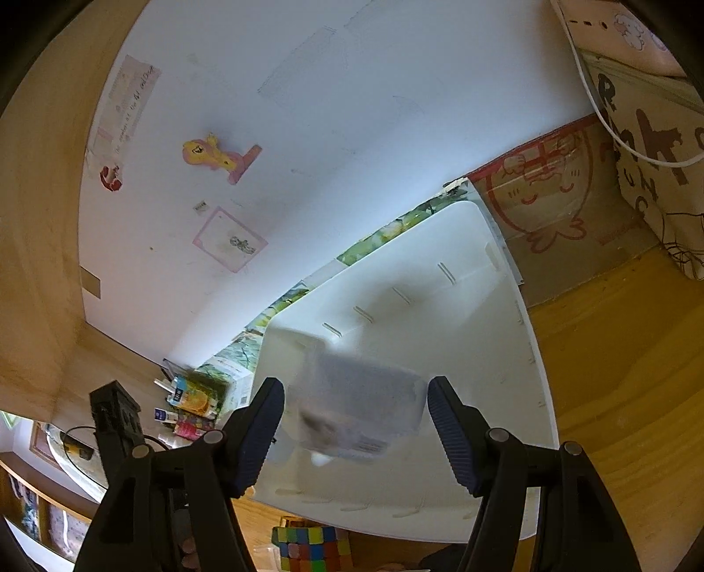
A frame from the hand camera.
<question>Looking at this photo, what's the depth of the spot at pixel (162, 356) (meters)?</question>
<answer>About 0.544 m.</answer>
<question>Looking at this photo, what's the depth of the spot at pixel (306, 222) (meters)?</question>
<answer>About 0.255 m.</answer>
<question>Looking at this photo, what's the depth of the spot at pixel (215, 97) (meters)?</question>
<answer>About 0.148 m.</answer>
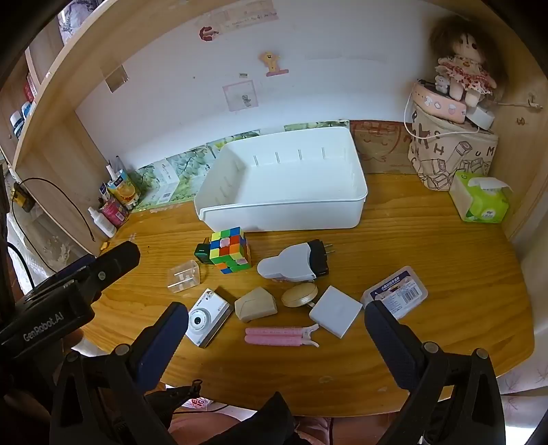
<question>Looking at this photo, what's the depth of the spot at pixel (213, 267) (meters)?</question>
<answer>About 0.389 m.</answer>
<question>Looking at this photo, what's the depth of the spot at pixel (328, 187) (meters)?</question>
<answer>About 0.442 m.</answer>
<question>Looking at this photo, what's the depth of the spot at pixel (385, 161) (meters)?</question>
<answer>About 0.455 m.</answer>
